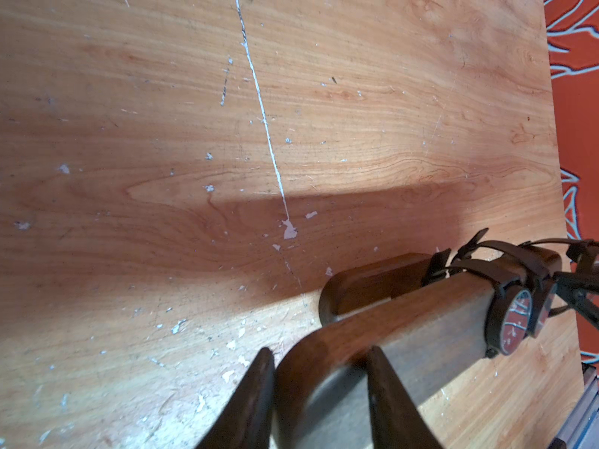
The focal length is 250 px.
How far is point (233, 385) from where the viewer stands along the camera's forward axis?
15.9 cm

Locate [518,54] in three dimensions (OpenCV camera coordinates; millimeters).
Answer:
(344, -249, 361)

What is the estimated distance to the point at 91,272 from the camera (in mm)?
132

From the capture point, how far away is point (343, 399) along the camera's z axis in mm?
91

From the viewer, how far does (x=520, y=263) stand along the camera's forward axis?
6.30 inches

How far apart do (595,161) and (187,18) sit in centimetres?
69.4

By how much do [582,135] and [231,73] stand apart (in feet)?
2.182

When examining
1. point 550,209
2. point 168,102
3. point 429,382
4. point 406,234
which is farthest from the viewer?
point 550,209

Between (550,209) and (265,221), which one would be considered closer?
(265,221)

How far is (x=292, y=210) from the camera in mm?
180

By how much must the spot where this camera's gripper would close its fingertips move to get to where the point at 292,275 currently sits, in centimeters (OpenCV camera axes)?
(-1.2, -1.4, 8.2)

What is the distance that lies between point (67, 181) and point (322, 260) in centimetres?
14.9

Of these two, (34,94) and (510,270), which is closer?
(34,94)

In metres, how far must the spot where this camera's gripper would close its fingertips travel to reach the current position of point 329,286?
0.092

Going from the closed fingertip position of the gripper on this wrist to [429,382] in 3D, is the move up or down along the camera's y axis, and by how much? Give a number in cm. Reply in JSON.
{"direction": "down", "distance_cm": 2.6}

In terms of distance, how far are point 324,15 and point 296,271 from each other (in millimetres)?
191

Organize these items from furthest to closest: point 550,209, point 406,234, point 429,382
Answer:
1. point 550,209
2. point 406,234
3. point 429,382

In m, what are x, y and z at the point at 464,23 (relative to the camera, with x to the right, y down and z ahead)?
(0.207, -0.236, 0.293)

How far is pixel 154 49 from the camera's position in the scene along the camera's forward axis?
0.477ft

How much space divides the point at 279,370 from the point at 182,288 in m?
0.081

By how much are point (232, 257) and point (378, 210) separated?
0.128m

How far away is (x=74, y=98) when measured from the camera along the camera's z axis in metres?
0.130

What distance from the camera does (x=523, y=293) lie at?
140 mm

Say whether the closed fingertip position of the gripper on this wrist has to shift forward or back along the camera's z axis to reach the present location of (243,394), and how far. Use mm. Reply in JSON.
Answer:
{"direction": "back", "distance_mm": 22}

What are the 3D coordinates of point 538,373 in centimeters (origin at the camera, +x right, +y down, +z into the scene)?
(34.7, 20.4, 34.5)

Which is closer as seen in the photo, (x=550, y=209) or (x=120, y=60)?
(x=120, y=60)

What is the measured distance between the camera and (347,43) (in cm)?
20.8
